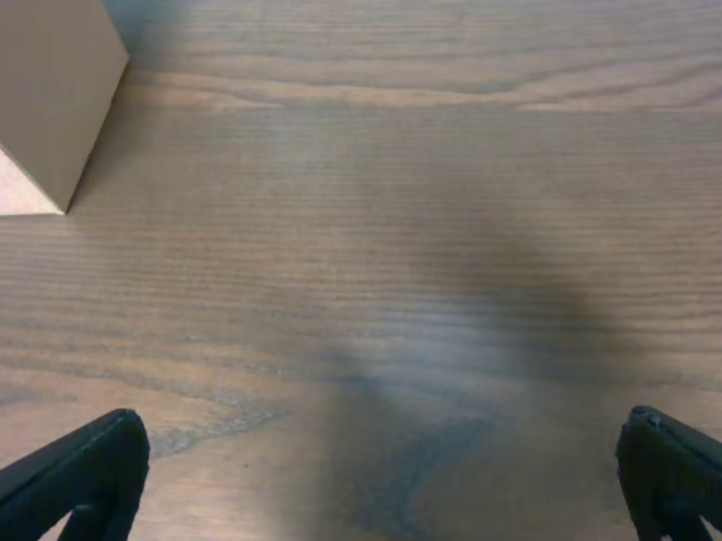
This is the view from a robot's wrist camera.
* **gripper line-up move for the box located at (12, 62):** 16.2 cm to the left; 6.5 cm up.
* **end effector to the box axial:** 15.8 cm.
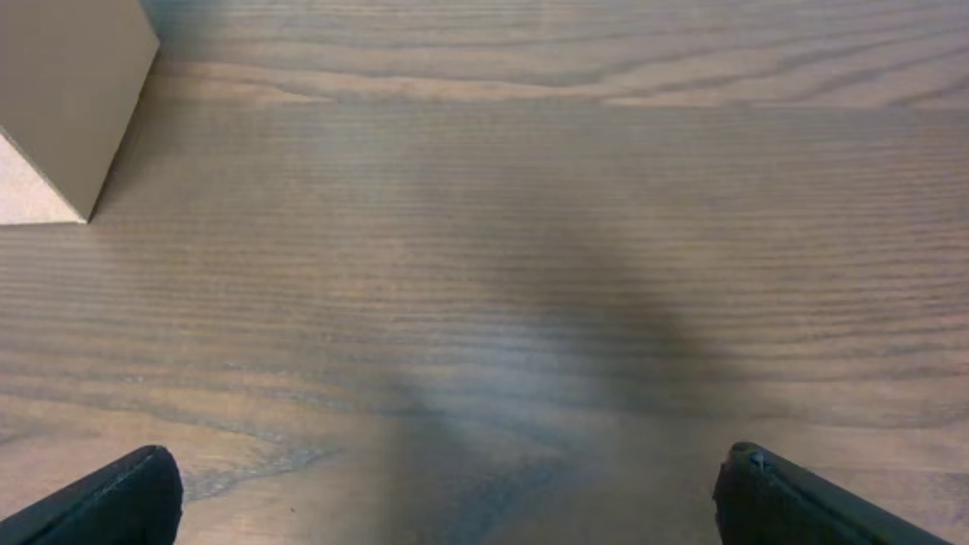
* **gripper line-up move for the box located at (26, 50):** 16.1 cm to the left; 6.5 cm up.
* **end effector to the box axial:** 15.8 cm.
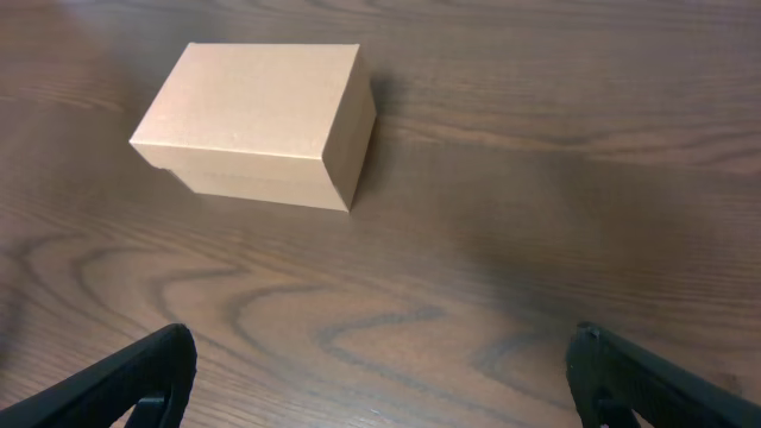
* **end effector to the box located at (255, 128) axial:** 26.1 cm.
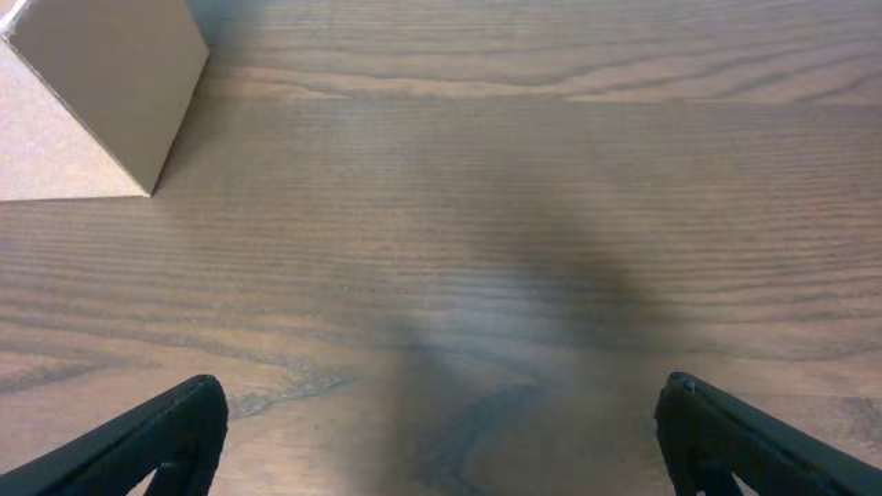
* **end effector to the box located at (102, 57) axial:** 15.8 cm.
